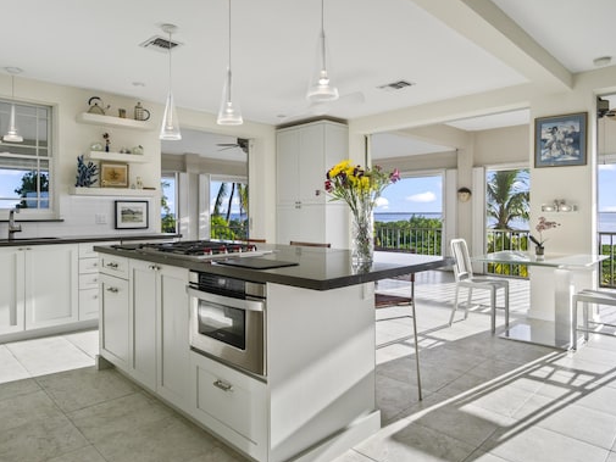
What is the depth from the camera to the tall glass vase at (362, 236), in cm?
240.8
